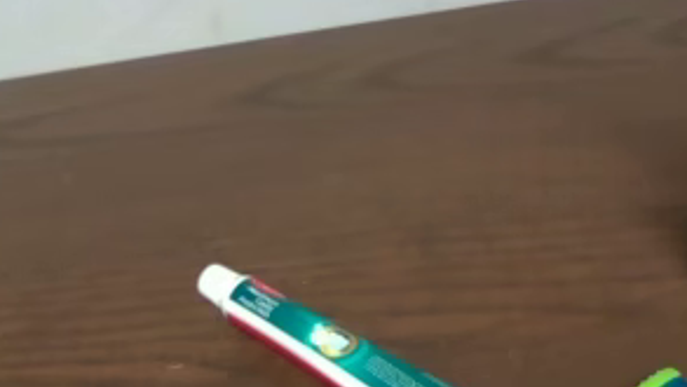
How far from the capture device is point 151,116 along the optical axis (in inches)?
20.73

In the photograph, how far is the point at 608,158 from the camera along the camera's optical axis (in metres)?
0.421

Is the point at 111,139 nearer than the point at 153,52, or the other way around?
the point at 111,139

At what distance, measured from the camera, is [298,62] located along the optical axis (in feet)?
1.862

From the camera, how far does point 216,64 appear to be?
1.909 feet

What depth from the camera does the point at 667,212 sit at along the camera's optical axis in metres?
0.378

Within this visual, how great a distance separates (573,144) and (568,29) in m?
0.154

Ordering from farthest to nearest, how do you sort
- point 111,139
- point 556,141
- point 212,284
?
1. point 111,139
2. point 556,141
3. point 212,284

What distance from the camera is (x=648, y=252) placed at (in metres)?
0.356

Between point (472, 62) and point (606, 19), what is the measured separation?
11.3 centimetres

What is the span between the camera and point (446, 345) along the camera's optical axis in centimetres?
32.5

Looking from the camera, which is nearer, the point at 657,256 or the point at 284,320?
the point at 284,320

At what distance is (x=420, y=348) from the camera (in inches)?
12.80

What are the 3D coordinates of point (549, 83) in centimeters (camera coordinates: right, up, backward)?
(13.2, 7.1, -49.5)

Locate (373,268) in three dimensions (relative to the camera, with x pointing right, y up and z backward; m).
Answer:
(0.014, -0.036, -0.369)

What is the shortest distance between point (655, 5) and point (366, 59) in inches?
8.60

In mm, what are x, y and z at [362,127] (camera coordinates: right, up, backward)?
(11, 41, -479)

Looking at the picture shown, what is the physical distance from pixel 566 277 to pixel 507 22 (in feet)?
0.936

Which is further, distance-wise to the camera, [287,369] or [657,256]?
[657,256]

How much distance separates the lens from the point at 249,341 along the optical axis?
0.340 metres

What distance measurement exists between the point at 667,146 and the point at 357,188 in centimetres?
17.0

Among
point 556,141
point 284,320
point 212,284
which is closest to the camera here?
point 284,320

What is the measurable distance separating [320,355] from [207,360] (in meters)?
0.059
